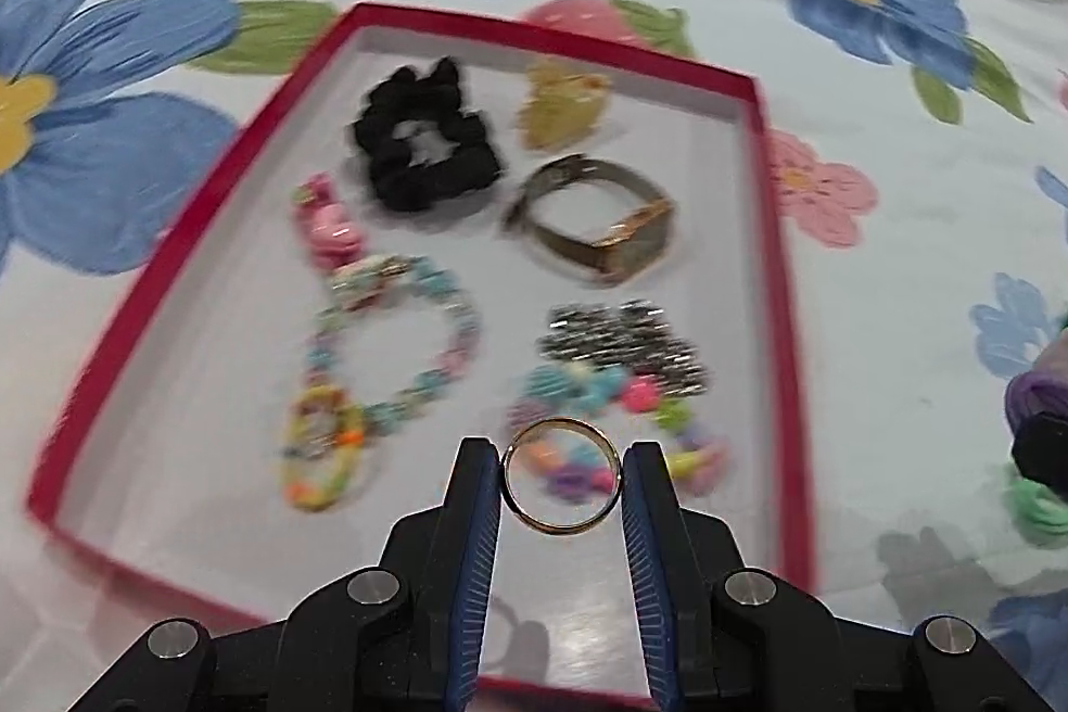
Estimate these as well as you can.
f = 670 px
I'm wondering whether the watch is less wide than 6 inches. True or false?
True.
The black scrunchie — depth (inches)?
9.8 inches.
